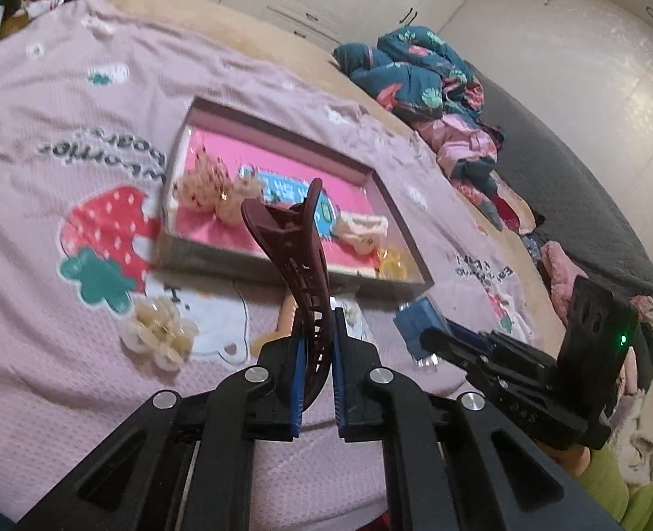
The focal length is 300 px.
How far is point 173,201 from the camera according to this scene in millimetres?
231

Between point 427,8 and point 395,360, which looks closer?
point 395,360

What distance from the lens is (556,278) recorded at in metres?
0.96

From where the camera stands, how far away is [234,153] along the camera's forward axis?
1.065 feet

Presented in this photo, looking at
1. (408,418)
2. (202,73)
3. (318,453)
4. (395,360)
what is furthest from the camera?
(202,73)

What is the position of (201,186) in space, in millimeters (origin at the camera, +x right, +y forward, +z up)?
(-102, 220, 63)

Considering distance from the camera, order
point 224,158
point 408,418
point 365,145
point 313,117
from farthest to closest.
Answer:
point 365,145, point 313,117, point 224,158, point 408,418

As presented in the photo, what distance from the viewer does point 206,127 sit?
0.32 m

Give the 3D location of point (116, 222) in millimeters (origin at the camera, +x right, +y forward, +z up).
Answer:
(-162, 184, 31)

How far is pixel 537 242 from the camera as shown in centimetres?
129.2

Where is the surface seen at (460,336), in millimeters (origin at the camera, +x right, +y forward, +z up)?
(105, 211, -56)

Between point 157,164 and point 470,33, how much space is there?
3.07 m

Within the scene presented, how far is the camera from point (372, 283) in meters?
0.28

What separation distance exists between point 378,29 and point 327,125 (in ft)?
8.41

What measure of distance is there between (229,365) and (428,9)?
3305mm

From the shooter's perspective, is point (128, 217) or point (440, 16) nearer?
point (128, 217)

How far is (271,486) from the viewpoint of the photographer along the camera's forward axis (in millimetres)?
145

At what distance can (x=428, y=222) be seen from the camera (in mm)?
522

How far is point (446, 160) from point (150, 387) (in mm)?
1086

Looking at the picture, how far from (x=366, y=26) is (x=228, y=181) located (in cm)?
284.5

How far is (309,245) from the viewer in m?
0.09

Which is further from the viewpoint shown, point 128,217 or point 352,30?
point 352,30

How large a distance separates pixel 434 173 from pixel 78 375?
0.87 m
